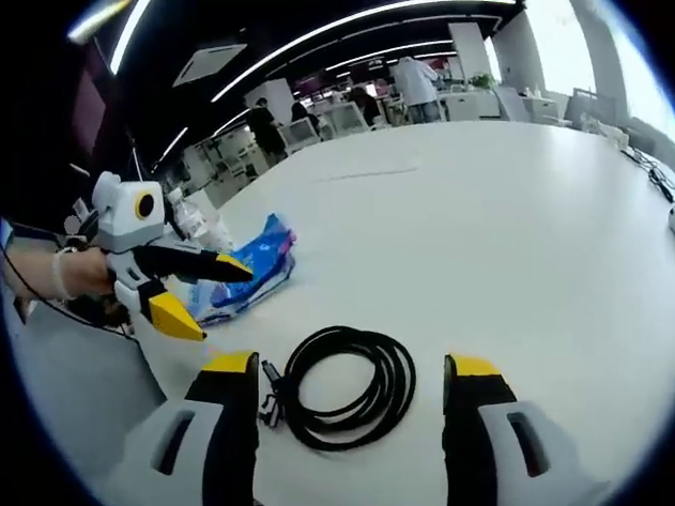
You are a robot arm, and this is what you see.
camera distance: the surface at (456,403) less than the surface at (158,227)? Yes
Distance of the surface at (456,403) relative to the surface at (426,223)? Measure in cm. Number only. 26
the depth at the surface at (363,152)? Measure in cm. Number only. 68
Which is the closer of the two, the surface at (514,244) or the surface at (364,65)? surface at (514,244)
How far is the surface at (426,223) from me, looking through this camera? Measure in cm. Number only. 29
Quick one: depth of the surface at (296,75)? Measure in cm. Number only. 397
